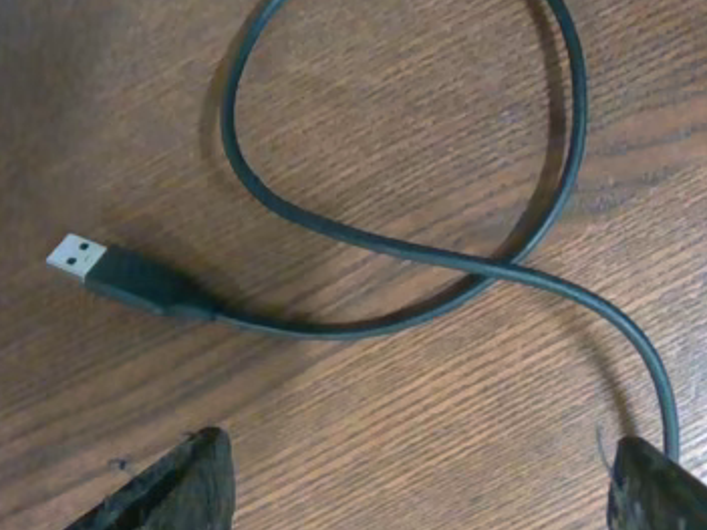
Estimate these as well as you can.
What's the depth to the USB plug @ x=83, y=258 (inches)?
About 8.2 inches from the camera.

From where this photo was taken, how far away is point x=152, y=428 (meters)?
Depth: 0.206 meters.

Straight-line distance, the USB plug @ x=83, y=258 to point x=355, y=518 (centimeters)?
About 11.2 centimeters, straight-line.

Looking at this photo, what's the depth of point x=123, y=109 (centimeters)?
21.6 centimeters, roughly.

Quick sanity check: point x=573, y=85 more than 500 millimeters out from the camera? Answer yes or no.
No

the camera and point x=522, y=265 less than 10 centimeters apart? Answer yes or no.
No

